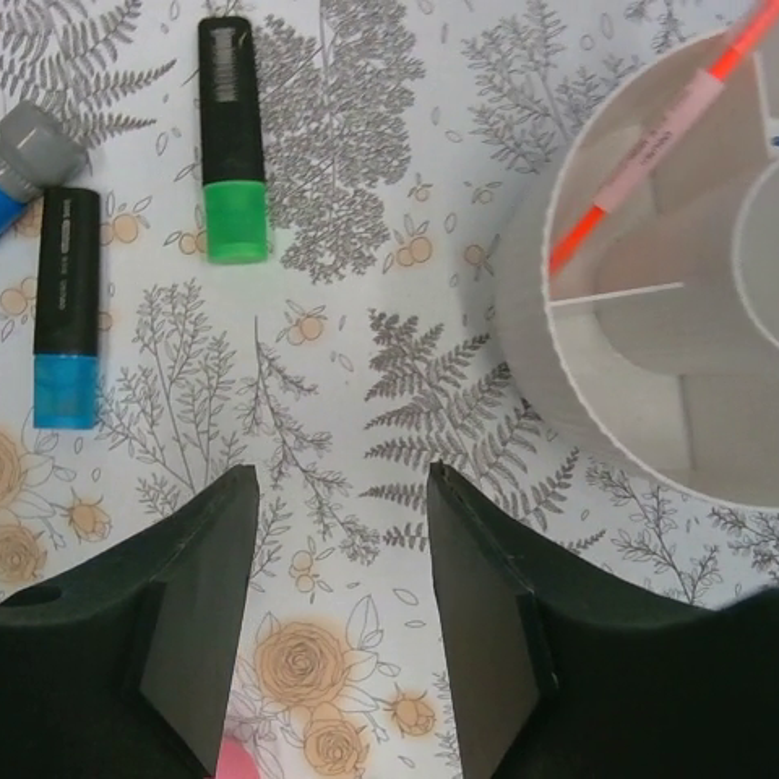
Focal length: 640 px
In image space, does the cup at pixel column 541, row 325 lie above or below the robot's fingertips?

Above.

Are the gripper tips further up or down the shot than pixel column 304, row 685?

Up.

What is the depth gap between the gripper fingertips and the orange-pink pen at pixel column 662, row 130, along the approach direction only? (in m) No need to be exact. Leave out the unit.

0.11

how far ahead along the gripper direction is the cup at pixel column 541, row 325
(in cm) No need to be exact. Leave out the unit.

6

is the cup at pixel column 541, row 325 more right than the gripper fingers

Yes.

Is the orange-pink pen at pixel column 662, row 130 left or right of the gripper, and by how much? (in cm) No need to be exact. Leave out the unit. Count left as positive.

-10

